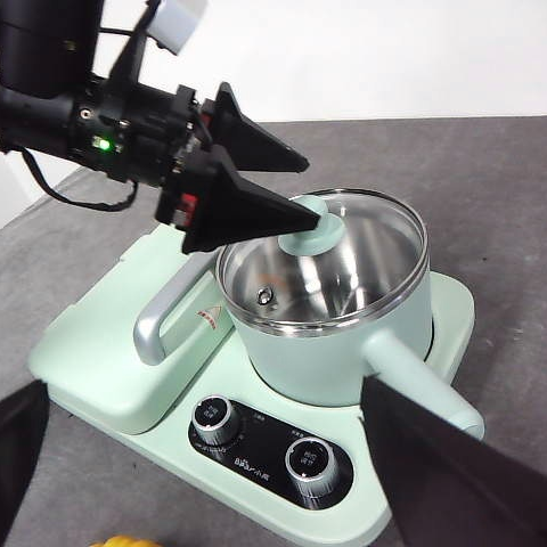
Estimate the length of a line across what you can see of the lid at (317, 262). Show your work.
Real size ≈ 15.3 cm
Opposite edges: (223, 293), (425, 229)
Apparent size = √((425 − 223)² + (293 − 229)²) = 212 px
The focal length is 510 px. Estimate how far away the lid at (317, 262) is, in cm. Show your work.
Depth = focal length × real size ÷ apparent size = 510 × 15.3 ÷ 212 = 36.8 cm
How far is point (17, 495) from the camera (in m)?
0.11
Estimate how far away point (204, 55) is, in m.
0.92
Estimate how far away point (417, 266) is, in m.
0.34
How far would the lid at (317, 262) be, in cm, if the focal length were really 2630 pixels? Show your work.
Depth = focal length × real size ÷ apparent size = 2630 × 15.3 ÷ 212 = 189.8 cm
